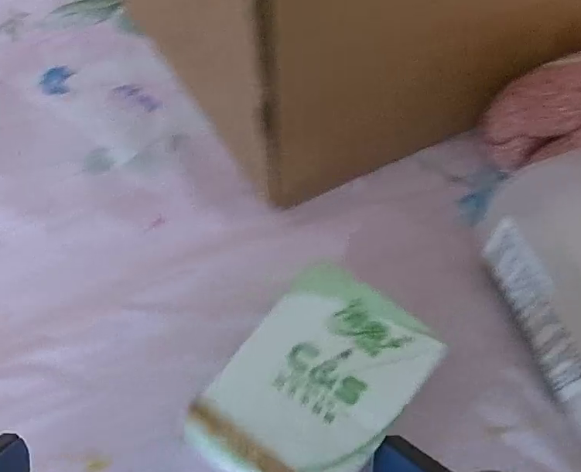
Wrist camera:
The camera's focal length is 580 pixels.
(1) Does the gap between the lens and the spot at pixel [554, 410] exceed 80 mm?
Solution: yes
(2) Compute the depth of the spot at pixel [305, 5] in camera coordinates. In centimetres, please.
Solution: 13.0 cm
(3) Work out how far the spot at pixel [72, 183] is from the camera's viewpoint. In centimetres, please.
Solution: 20.5 cm
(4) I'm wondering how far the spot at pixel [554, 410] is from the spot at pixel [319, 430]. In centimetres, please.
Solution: 8.1 cm
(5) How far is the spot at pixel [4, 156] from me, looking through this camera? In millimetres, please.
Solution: 212 mm
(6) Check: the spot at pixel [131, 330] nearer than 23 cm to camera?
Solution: yes
